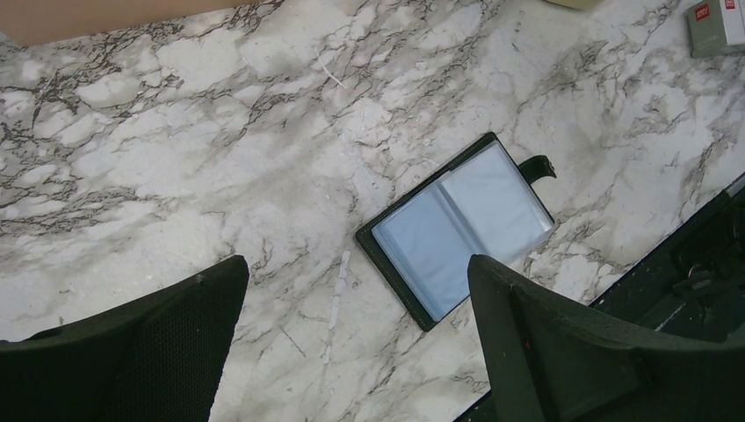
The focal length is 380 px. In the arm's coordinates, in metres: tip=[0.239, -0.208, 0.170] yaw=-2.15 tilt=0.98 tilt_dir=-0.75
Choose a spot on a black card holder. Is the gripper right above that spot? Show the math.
Black card holder: pixel (536, 169)
Where the gripper would land: (315, 255)
Gap right in the picture ≈ 0.197 m
Gap up in the picture ≈ 0.076 m
Picture right, in the arm's axes = (cos(yaw), sin(yaw)) = (cos(-2.15), sin(-2.15)) = (-0.547, -0.837)
Picture up, in the arm's axes = (-sin(yaw), cos(yaw)) = (0.837, -0.547)
Move = gap right × picture right + gap up × picture up = 0.197 × (-0.547, -0.837) + 0.076 × (0.837, -0.547) = (-0.044, -0.206) m
Goal = tip + move = (0.239, -0.208) + (-0.044, -0.206) = (0.195, -0.414) m
Length of the move = √((-0.044)² + (-0.206)²) = 0.211 m
Lined up (within 0.02 m)? 0.211 ≥ 0.02, so no
